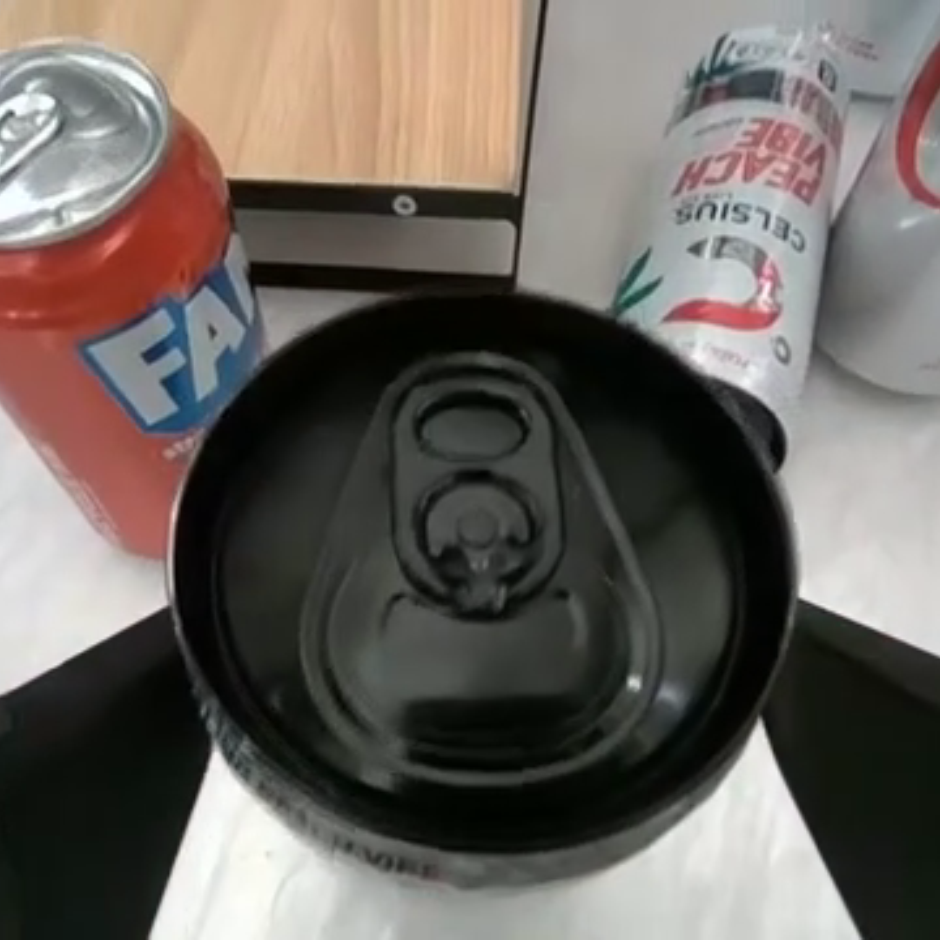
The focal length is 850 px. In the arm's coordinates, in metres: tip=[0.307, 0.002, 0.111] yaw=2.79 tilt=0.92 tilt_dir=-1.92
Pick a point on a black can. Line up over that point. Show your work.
Black can: at (473, 565)
Going straight down, the gripper lands at: (482, 627)
Error right in the image ≈ -0.004 m
Error up in the image ≈ -0.008 m, ignoring height (the point only appears above the landing spot because of the viewpoint)
Image right, in the arm's axes = (cos(yaw), sin(yaw)) = (cos(2.79), sin(2.79)) = (-0.939, 0.344)
Image up, in the arm's axes = (-sin(yaw), cos(yaw)) = (-0.344, -0.939)
Move = error right * image right + error up * image up = -0.004 * (-0.939, 0.344) + (-0.008) * (-0.344, -0.939) = (0.007, 0.006) m
New position = tip + move = (0.307, 0.002) + (0.007, 0.006) = (0.314, 0.008) m
Distance to move = sqrt(0.007^2 + 0.006^2) = 0.009 m
Lined up before the move (within 0.02 m)? 0.009 < 0.02, so yes
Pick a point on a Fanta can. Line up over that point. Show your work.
Fanta can: at (71, 262)
Going straight down, the gripper lands at: (482, 627)
Error right in the image ≈ -0.065 m
Error up in the image ≈ 0.062 m
Image right, in the arm's axes = (cos(yaw), sin(yaw)) = (cos(2.79), sin(2.79)) = (-0.939, 0.344)
Image up, in the arm's axes = (-sin(yaw), cos(yaw)) = (-0.344, -0.939)
Move = error right * image right + error up * image up = -0.065 * (-0.939, 0.344) + 0.062 * (-0.344, -0.939) = (0.040, -0.081) m
New position = tip + move = (0.307, 0.002) + (0.040, -0.081) = (0.347, -0.079) m
Distance to move = sqrt(0.040^2 + (-0.081)^2) = 0.090 m
Lined up before the move (within 0.02 m)? 0.090 >= 0.02, so no
